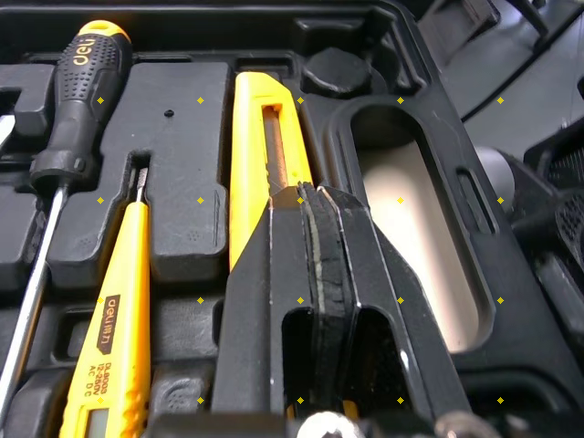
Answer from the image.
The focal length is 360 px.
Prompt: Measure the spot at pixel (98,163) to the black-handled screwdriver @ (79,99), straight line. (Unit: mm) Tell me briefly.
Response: About 32 millimetres apart.

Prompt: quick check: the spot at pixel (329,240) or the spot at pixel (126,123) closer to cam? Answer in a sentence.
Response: That's the spot at pixel (329,240).

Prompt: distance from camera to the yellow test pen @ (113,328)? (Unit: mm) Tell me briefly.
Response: Looks like 85 millimetres.

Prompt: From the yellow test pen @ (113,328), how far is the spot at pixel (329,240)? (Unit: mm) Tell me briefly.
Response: roughly 58 millimetres

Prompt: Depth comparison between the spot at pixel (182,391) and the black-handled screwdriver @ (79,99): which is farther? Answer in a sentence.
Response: It would be the black-handled screwdriver @ (79,99).

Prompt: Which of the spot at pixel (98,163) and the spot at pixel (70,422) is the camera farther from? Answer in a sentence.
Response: The spot at pixel (98,163) sits farther back.

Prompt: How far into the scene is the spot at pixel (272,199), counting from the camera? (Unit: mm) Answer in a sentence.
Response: I'd say 84 millimetres.

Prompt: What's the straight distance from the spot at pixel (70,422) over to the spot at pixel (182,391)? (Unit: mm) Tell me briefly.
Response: About 24 millimetres apart.

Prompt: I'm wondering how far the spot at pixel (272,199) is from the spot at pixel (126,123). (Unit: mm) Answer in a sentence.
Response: My estimate is 78 millimetres.

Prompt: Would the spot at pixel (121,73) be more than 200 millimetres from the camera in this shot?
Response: no

